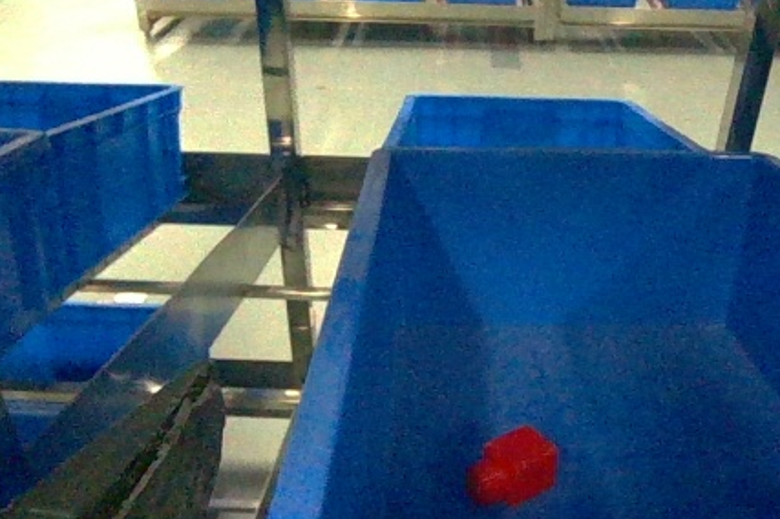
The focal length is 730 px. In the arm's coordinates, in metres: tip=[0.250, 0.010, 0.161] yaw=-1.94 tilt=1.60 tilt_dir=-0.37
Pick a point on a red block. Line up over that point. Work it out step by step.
Red block: pixel (516, 463)
Where the gripper would land: below the image
Gap right in the image ≈ 0.030 m
Gap up in the image ≈ 0.257 m
Image right, in the arm's axes = (cos(yaw), sin(yaw)) = (cos(-1.94), sin(-1.94)) = (-0.361, -0.933)
Image up, in the arm's axes = (-sin(yaw), cos(yaw)) = (0.933, -0.361)
Move = gap right × image right + gap up × image up = 0.030 × (-0.361, -0.933) + 0.257 × (0.933, -0.361) = (0.229, -0.121) m
New position = tip + move = (0.250, 0.010) + (0.229, -0.121) = (0.479, -0.111) m
Distance to move = √(0.229² + (-0.121)²) = 0.259 m
Already lined up (within 0.02 m)? 0.259 ≥ 0.02, so no
